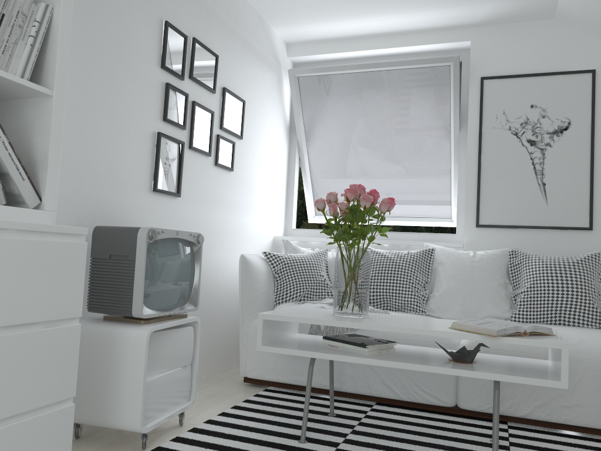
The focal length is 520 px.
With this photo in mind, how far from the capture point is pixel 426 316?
10.1 ft

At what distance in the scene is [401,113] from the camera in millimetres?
3985

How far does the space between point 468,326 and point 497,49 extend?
8.09ft

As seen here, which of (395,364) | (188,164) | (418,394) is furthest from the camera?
(188,164)

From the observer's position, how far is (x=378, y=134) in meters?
4.11

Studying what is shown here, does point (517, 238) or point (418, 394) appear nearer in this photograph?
point (418, 394)

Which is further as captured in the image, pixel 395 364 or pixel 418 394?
pixel 418 394

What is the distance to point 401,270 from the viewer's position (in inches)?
130

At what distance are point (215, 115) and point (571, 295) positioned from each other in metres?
2.30

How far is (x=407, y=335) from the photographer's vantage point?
2730 mm

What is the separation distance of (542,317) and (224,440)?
6.14ft

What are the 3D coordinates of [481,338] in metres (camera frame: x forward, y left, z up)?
(1.93, -0.67, -0.42)

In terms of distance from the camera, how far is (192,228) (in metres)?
3.00

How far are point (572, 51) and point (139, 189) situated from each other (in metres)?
2.97

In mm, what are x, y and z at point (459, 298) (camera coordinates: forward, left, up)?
(3082, -944, -429)

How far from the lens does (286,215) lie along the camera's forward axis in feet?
14.1

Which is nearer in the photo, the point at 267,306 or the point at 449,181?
the point at 267,306

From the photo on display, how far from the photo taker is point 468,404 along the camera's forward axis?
102 inches

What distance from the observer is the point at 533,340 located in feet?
6.15

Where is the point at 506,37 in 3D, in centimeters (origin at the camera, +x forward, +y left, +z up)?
(368, -146, 133)

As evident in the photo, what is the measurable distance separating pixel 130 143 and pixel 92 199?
366 millimetres

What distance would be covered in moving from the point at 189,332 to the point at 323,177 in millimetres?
2430

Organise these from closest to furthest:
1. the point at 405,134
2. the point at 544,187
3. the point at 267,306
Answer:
the point at 267,306 → the point at 544,187 → the point at 405,134
